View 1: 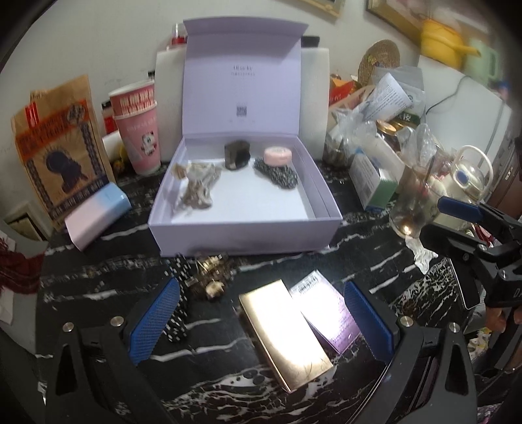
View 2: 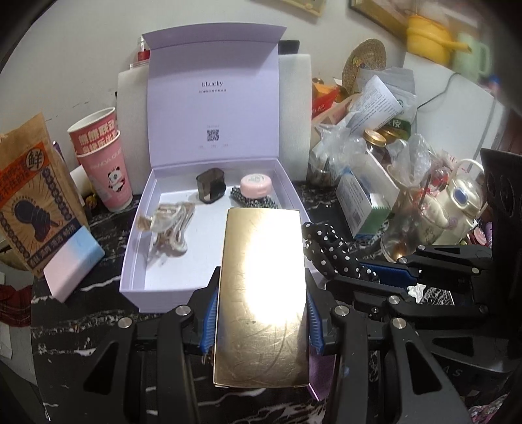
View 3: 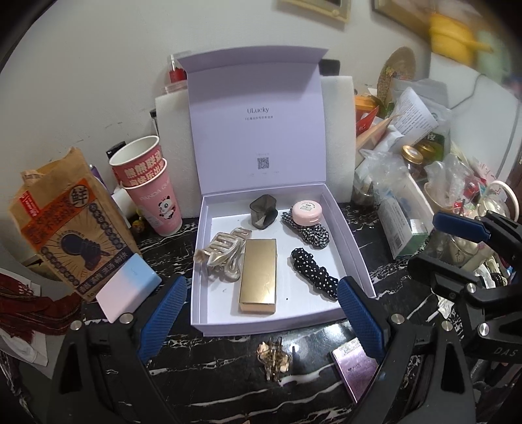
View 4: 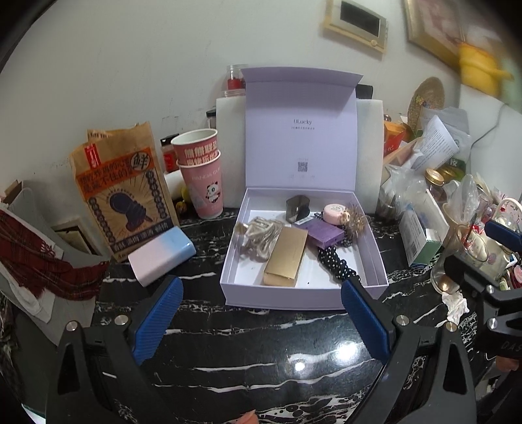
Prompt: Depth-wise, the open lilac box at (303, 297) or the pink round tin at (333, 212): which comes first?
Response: The open lilac box

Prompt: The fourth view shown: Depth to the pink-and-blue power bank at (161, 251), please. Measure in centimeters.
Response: 31.3 cm

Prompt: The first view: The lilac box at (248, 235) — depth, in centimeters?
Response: 22.1 cm

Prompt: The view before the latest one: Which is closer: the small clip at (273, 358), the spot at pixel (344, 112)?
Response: The small clip at (273, 358)

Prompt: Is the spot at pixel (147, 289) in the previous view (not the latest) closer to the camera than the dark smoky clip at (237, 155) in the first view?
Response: Yes

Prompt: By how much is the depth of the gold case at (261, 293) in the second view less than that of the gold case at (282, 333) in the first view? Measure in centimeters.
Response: 5.8 cm

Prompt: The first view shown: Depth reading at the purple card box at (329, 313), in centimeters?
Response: 18.5 cm

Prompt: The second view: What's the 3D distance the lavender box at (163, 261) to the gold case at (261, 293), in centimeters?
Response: 20.3 cm

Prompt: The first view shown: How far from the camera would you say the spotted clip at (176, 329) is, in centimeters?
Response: 16.3 cm

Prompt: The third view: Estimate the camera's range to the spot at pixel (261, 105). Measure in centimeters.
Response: 28.5 cm

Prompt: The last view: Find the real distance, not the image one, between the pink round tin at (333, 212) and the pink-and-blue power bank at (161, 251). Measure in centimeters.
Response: 31.0 cm

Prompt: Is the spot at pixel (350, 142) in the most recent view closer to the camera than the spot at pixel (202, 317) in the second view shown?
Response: No

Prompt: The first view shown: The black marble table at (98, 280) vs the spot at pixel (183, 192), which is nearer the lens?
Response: The black marble table at (98, 280)

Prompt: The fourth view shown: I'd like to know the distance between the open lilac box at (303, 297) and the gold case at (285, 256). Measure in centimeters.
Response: 6.9 cm

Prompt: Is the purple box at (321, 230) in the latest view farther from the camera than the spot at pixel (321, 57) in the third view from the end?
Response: No

